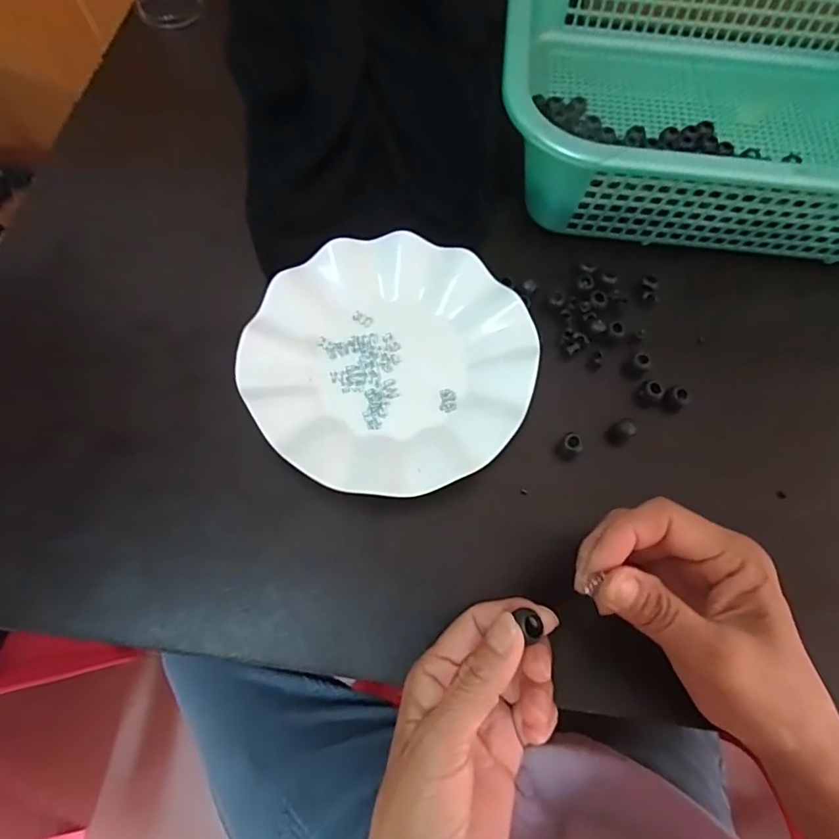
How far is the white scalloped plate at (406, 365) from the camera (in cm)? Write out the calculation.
Edges: (234, 365), (539, 365)
Physical size: about 20.5 cm
Size in pixels = 539 - 234 = 305 px
Focal length: about 500 px
Depth = focal length * physical size / size in pixels = 500 * 20.5 / 305 = 33.6 cm
